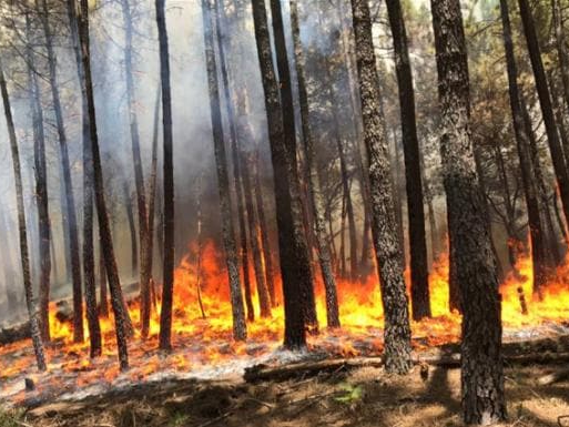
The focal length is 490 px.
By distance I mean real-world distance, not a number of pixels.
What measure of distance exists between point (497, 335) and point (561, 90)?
23279 millimetres

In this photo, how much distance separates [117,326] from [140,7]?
16847 mm

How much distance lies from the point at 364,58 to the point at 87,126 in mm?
9622

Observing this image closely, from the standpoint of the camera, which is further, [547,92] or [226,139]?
[226,139]

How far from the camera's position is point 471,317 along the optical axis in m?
5.23

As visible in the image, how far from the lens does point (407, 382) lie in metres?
7.29

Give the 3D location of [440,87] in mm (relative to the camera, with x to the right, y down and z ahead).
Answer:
(1753, -1420, 5602)

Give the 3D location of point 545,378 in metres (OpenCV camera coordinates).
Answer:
(3.43, 2.18, 6.63)

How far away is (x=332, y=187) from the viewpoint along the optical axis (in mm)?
30776

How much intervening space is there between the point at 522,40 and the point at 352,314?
15.1 metres

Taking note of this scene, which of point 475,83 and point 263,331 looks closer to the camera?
point 263,331

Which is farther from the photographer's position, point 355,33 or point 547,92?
point 547,92

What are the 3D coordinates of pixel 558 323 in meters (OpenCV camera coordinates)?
(6.61, 2.65, 12.18)

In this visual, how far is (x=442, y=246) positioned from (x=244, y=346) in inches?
981

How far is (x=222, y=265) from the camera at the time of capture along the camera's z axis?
2674 cm

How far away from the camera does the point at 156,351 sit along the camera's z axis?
13.7m

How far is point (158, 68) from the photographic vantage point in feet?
105

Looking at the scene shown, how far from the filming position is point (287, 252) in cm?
1065

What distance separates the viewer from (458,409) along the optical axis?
19.4 feet

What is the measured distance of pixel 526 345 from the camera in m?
8.75

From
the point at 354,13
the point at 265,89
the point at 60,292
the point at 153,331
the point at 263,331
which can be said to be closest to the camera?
the point at 354,13

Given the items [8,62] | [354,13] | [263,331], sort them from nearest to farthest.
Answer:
[354,13], [263,331], [8,62]

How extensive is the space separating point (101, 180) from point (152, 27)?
60.1 feet
